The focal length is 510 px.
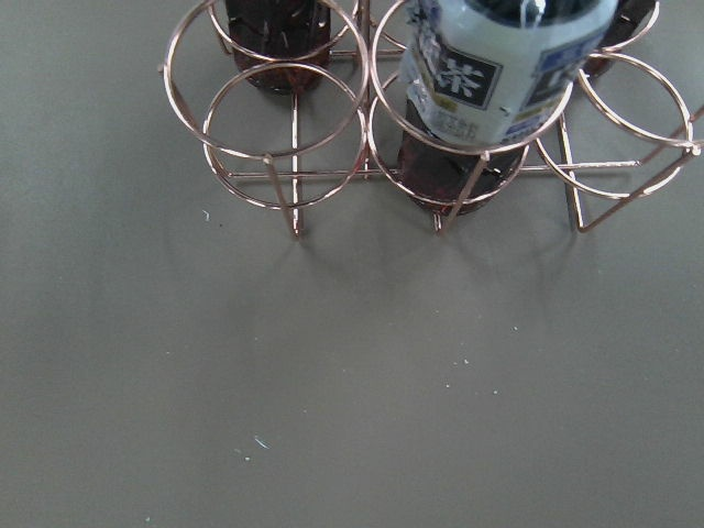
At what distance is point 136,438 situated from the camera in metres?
0.293

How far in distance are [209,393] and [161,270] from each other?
0.082 m

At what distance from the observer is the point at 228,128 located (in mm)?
340

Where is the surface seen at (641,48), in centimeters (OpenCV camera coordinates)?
(20.2, -15.3, 35.6)

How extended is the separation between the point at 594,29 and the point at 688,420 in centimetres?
24.7

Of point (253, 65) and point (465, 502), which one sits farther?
point (253, 65)

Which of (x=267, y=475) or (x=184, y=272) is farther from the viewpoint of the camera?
(x=184, y=272)

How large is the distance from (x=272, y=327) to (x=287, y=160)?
10.9 cm

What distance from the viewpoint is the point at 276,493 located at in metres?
0.286

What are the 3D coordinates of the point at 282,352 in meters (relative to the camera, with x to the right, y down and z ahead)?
(-0.042, 0.051, 0.304)

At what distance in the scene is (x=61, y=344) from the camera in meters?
0.305

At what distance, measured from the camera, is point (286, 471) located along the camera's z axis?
28.8 cm

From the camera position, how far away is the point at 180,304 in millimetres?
311

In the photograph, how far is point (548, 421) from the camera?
29.5cm

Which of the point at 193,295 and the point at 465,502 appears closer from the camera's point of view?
the point at 465,502

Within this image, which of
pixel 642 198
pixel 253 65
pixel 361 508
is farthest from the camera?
pixel 642 198

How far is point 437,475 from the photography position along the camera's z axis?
287mm

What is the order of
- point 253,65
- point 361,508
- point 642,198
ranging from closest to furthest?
1. point 361,508
2. point 253,65
3. point 642,198

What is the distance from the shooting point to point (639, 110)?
1.129 feet

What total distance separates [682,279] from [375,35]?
0.241 m

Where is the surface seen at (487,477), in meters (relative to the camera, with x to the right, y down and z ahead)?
(0.076, 0.118, 0.287)

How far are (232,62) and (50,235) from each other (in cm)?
16.5

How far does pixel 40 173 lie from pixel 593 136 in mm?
363
